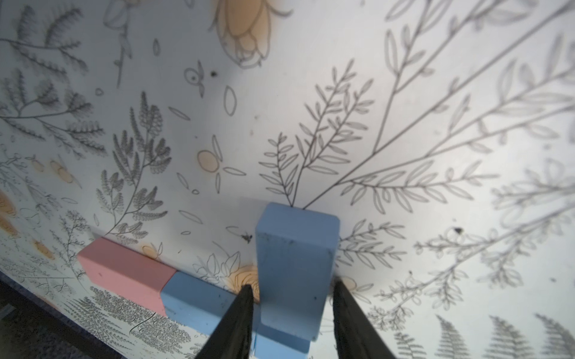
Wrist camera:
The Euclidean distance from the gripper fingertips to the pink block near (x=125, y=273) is 4.0 in.
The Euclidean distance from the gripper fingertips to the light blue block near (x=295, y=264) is 1.2 in.
